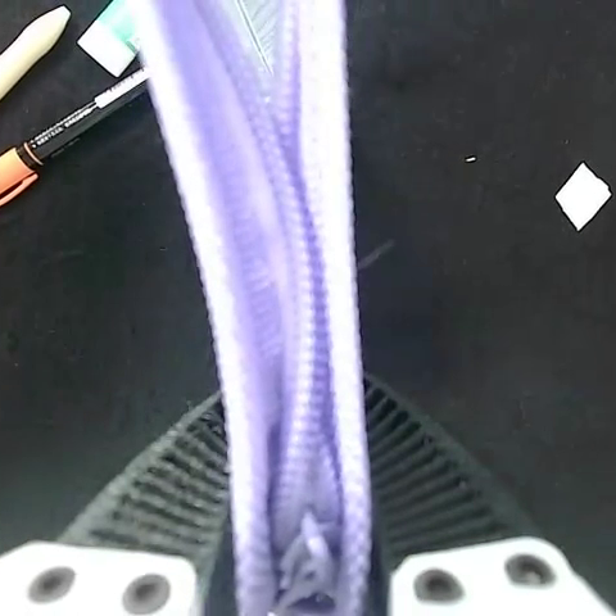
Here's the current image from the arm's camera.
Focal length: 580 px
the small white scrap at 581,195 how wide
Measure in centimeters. I'd say 2.2 cm.
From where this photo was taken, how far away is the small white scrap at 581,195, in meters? 0.273 m or so.
